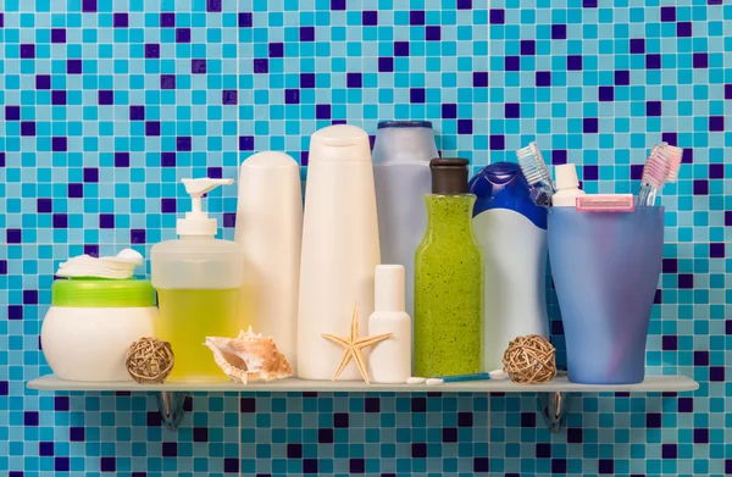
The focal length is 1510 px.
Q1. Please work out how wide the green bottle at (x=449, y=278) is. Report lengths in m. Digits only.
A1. 0.05

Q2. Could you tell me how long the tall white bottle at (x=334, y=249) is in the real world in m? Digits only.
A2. 0.21

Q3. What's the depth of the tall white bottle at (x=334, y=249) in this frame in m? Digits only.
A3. 1.25

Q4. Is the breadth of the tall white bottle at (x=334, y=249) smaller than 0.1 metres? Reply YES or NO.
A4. YES.

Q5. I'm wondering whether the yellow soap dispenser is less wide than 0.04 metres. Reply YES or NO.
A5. NO.

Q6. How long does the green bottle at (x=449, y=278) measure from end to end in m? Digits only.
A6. 0.18

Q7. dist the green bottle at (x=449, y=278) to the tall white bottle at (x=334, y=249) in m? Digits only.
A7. 0.10

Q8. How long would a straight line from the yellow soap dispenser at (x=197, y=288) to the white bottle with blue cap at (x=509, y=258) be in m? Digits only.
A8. 0.26

